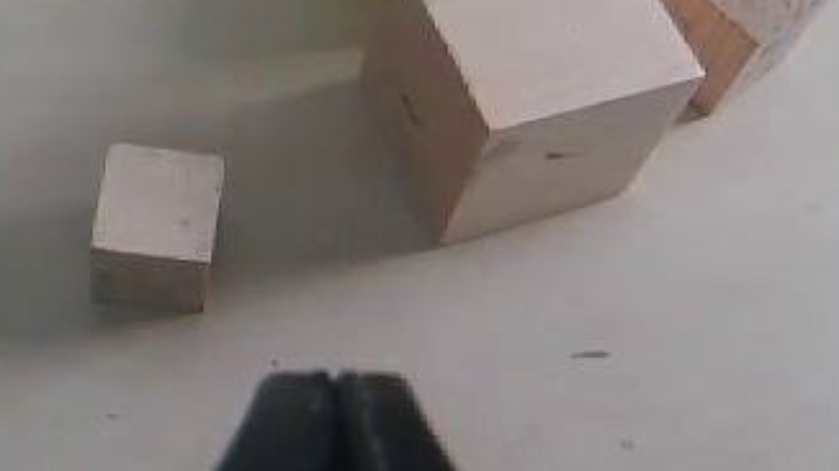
**Question:** After turning the image a quarter turn clockwise, would the tan cube at 528,73 sit below or above the greyish-white cube at 163,194?
A: below
B: above
**Answer:** A

**Question:** Moving leftward in the image from the greyish-white cube at 163,194, is the gripper heading away from or toward the tan cube at 528,73?
A: toward
B: away from
**Answer:** B

**Question:** If the tan cube at 528,73 were set centered on the greyish-white cube at 163,194, would some of the greyish-white cube at 163,194 still show around it when seen from above?
A: yes
B: no
**Answer:** B

**Question:** Would the gripper need to open wider for the greyish-white cube at 163,194 than for the tan cube at 528,73?
A: no
B: yes
**Answer:** A

